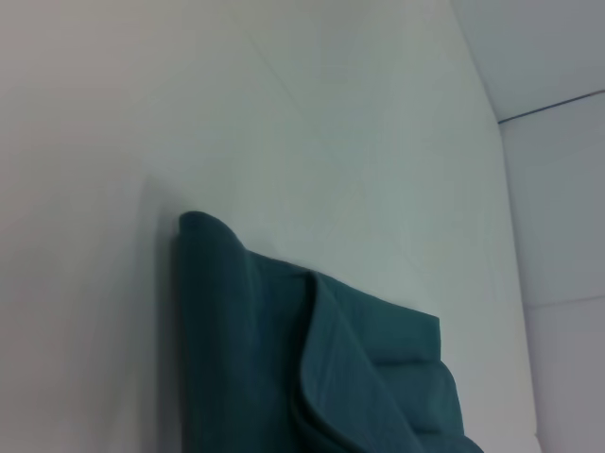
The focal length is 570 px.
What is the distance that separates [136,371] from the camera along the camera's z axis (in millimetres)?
183

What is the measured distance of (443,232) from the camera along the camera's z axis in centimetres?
56.6

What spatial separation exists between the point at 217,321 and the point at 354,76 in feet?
0.93

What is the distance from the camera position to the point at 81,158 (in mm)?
183

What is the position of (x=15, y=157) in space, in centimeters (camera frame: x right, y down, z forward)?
(-7.8, -2.1, 16.2)

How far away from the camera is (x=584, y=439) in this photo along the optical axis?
74.0 centimetres

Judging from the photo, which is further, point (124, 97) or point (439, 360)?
point (439, 360)

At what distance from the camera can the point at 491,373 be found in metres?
0.60

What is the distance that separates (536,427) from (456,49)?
0.54 m

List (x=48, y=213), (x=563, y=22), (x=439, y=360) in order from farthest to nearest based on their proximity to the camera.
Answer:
(x=563, y=22), (x=439, y=360), (x=48, y=213)

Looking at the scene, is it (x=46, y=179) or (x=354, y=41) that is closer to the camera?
(x=46, y=179)

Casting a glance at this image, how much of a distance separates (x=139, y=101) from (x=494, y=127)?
0.92 meters

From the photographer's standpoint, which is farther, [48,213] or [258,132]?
[258,132]

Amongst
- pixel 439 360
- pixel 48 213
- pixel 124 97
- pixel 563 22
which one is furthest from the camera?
pixel 563 22

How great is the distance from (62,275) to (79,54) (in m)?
0.08

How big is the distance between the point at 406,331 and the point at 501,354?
0.33 metres

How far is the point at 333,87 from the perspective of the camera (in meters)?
0.39

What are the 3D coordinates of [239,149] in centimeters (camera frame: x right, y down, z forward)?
(-2.6, -3.8, 26.8)

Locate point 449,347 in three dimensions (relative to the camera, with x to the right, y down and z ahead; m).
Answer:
(0.130, 0.100, 0.492)

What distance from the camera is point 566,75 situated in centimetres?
97.5

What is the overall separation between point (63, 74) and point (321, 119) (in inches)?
7.91

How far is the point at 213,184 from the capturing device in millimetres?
243

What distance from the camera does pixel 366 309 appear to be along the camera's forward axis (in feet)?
1.10
